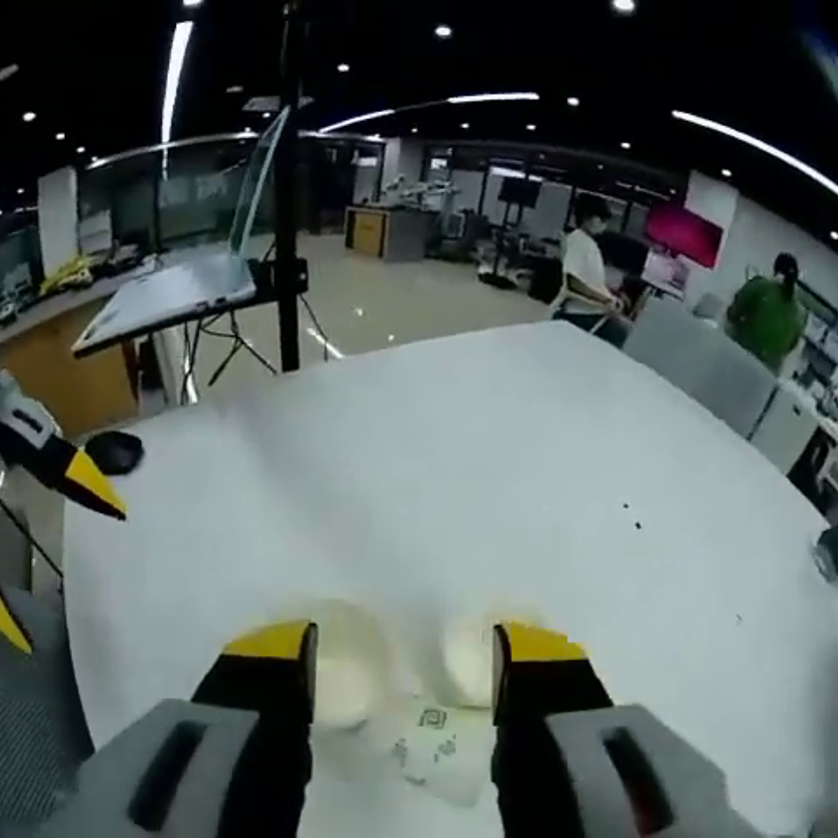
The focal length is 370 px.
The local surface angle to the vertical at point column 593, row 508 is 90°.
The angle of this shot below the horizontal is 35°.
